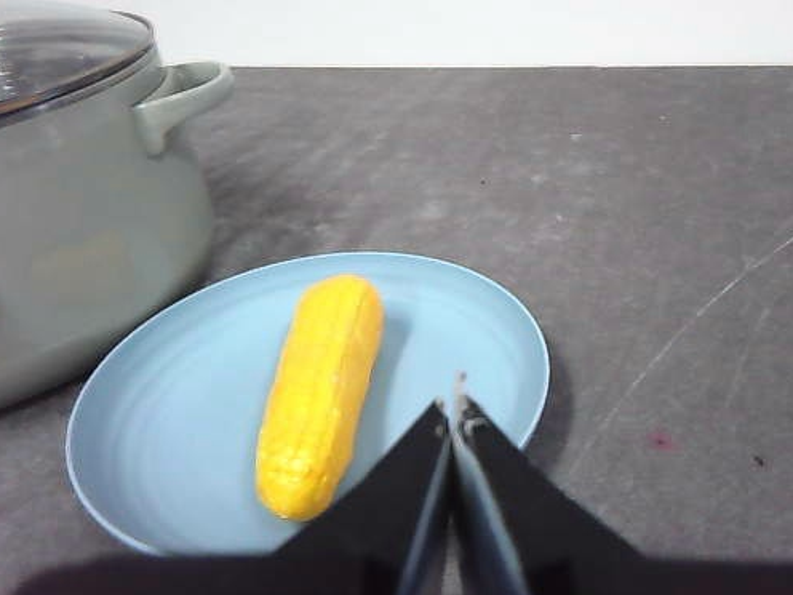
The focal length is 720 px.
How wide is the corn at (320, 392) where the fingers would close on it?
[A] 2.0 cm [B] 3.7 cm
[B] 3.7 cm
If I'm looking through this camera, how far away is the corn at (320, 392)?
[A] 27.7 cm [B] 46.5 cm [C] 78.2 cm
[A] 27.7 cm
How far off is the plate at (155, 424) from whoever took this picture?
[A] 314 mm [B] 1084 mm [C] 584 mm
[A] 314 mm
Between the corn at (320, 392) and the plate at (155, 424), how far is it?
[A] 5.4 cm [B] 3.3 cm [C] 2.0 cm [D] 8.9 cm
[D] 8.9 cm
